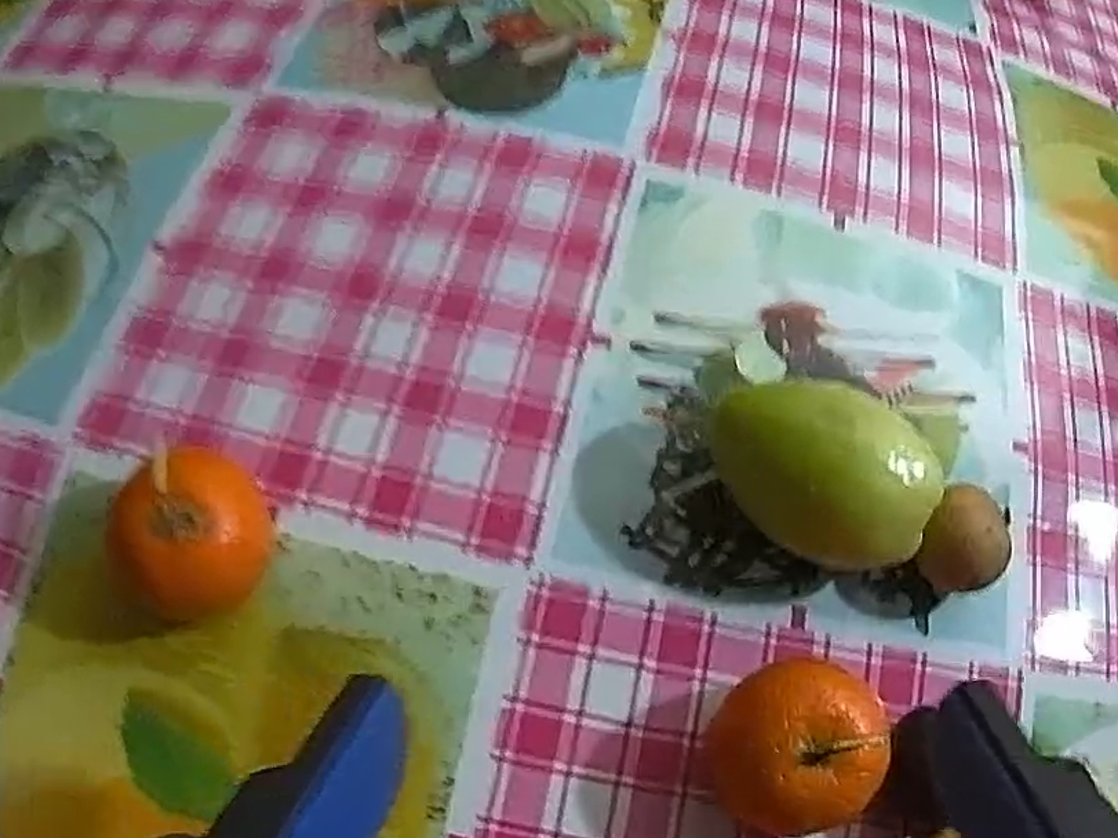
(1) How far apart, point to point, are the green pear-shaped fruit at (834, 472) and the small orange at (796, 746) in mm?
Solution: 56 mm
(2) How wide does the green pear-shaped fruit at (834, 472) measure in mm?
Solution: 52 mm
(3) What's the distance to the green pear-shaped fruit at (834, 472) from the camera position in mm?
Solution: 172 mm
